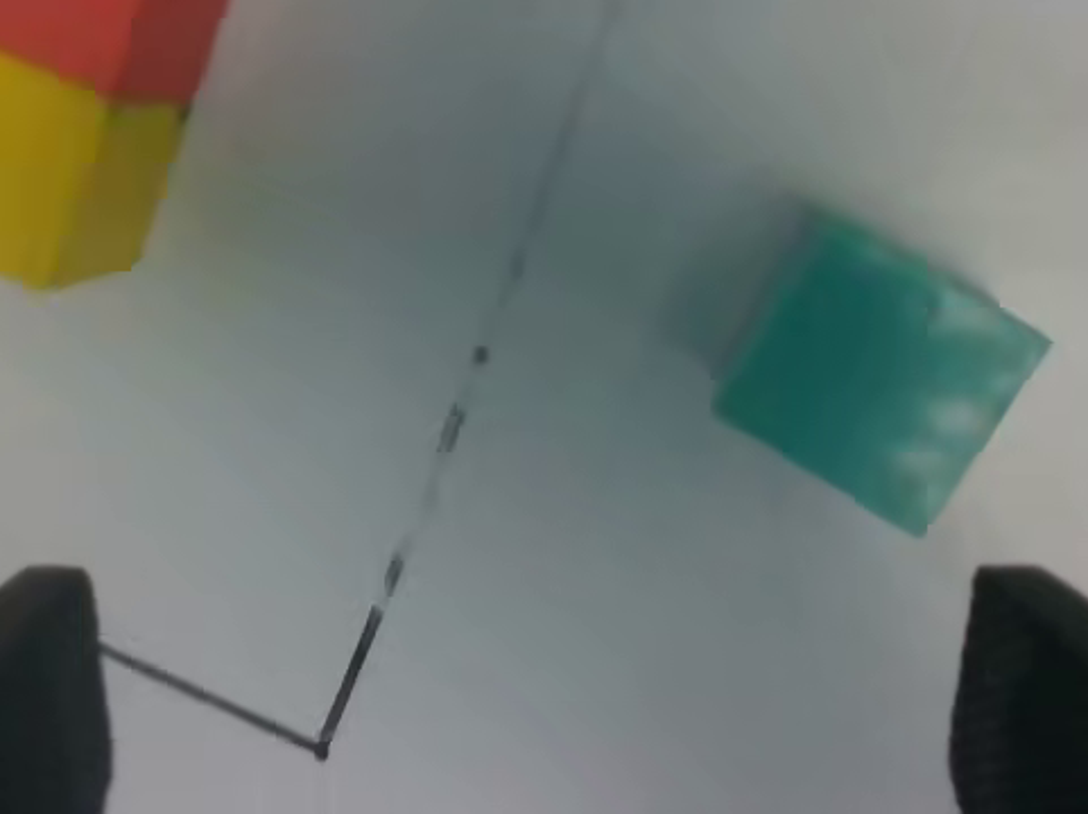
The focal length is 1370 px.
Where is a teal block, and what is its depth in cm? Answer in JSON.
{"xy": [878, 371], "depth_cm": 23.2}
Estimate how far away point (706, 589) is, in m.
0.273
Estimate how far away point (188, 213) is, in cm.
28.4
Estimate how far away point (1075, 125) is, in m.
0.245
